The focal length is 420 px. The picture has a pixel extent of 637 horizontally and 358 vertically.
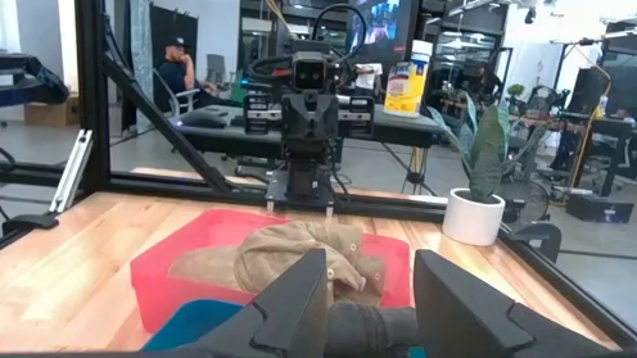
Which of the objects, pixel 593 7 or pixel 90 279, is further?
pixel 593 7

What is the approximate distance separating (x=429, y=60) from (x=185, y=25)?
183.09 inches

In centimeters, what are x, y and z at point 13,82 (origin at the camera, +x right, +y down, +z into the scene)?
(-59.7, -18.8, 84.3)

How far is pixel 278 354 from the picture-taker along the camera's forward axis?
55 mm

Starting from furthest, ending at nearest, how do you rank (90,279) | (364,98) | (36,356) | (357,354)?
(364,98)
(90,279)
(357,354)
(36,356)

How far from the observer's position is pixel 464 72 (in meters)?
5.03

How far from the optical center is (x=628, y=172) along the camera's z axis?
456.0 cm

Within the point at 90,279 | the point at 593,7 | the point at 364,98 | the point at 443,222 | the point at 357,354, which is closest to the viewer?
the point at 357,354

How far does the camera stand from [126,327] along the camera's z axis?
397 mm

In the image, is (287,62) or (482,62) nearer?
(287,62)

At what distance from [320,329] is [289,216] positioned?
0.64m

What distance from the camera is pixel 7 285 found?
1.449 feet

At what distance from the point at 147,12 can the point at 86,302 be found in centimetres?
541.6

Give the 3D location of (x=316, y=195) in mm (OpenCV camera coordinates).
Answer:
(-3, 32, 773)

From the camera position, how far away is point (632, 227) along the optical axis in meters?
3.66

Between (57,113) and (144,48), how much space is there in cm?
124.6

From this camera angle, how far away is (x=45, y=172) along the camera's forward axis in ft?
2.52

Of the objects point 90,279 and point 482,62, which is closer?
point 90,279

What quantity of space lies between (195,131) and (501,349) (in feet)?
3.54

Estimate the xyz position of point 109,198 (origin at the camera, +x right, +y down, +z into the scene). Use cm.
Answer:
(-35.5, 3.4, 72.1)

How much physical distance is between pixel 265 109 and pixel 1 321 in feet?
1.23

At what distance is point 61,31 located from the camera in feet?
16.22

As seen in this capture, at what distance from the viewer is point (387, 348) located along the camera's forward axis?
0.24 metres
